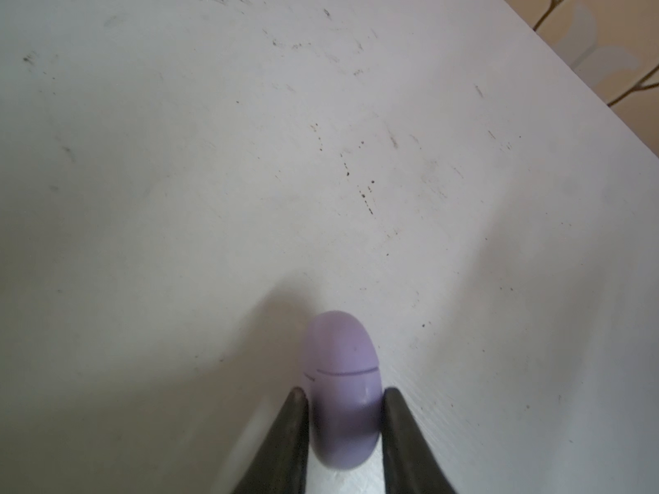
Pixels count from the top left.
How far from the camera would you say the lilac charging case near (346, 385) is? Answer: about 8.5cm
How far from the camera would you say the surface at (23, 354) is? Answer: about 10.6cm
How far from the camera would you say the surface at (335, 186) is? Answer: about 16.3cm
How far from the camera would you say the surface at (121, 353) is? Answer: about 11.3cm
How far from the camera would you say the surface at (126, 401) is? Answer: about 10.8cm
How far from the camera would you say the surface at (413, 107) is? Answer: about 20.5cm
